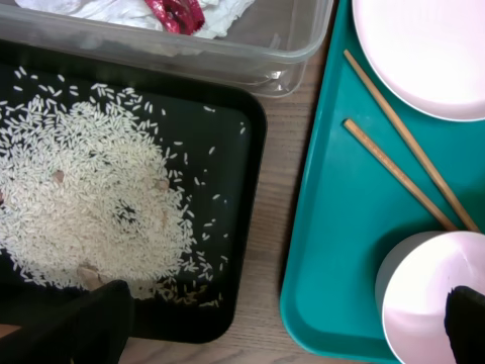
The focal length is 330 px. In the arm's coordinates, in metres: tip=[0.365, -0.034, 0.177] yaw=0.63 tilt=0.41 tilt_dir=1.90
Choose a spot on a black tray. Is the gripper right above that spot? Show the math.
Black tray: pixel (5, 301)
Where the gripper would land: (261, 208)
Offset right in the picture ~ -0.195 m
Offset up in the picture ~ -0.071 m
Picture right, in the arm's axes = (cos(yaw), sin(yaw)) = (cos(0.63), sin(0.63)) = (0.808, 0.589)
Picture up, in the arm's axes = (-sin(yaw), cos(yaw)) = (-0.589, 0.808)
Move = offset right * picture right + offset up * picture up = -0.195 * (0.808, 0.589) + (-0.071) * (-0.589, 0.808) = (-0.116, -0.172) m
Target = tip + move = (0.365, -0.034) + (-0.116, -0.172) = (0.249, -0.206) m
Distance to move = sqrt((-0.116)**2 + (-0.172)**2) = 0.207 m
Lined up (within 0.02 m)? 0.207 >= 0.02, so no
